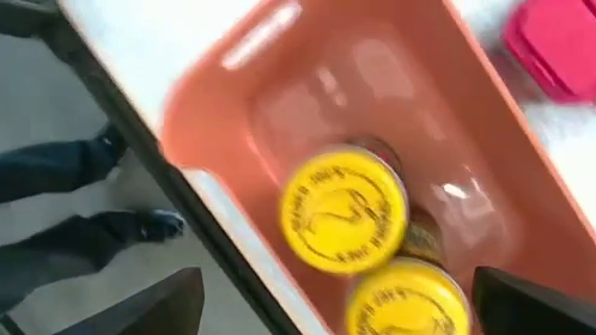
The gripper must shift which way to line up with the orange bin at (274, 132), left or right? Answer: left
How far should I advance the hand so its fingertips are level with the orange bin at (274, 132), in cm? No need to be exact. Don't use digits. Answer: seventeen centimetres
